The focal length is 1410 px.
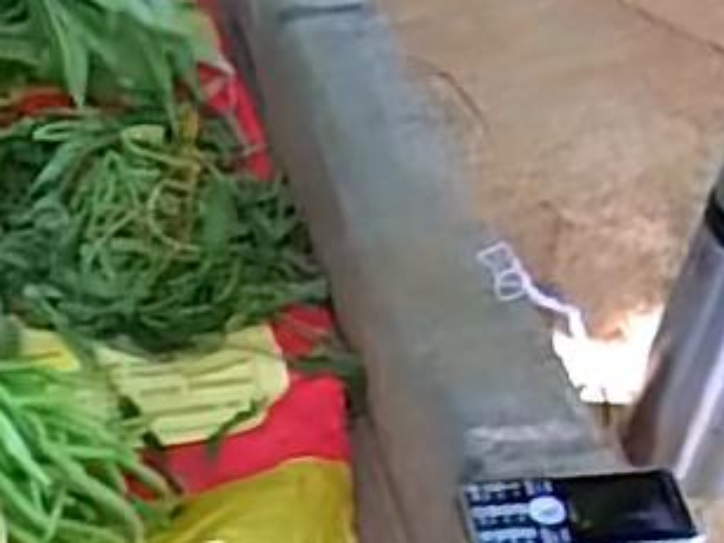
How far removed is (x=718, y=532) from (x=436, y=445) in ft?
0.59

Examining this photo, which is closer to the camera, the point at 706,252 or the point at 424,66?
the point at 706,252

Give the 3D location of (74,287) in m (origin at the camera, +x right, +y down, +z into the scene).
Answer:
(-0.217, 0.013, 1.051)

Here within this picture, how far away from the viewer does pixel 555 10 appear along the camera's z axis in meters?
1.38

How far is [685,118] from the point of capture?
1.29m

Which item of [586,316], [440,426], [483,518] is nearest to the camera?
[483,518]

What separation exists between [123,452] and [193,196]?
0.29 m

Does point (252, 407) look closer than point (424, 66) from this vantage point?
Yes

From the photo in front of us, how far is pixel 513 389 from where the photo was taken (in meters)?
0.89

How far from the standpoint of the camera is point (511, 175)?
1.18 metres

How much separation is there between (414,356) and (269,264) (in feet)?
0.78

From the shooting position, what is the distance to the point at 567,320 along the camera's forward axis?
1.04 m

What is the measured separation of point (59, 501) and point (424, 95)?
0.52m

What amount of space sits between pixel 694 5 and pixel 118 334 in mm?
712

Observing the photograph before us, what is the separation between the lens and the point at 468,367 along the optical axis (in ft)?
2.96

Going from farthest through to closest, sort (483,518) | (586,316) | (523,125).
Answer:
(523,125) → (586,316) → (483,518)

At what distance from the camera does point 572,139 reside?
1.24 m

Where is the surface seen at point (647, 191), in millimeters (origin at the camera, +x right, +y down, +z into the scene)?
(237, -67, 1197)

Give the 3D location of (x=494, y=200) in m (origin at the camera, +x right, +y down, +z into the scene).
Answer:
(0.107, -0.057, 1.150)

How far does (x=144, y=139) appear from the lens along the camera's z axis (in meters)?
1.16

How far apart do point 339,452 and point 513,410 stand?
0.507ft

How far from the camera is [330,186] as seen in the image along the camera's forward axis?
1.06 m

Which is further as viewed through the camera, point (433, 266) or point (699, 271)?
point (433, 266)
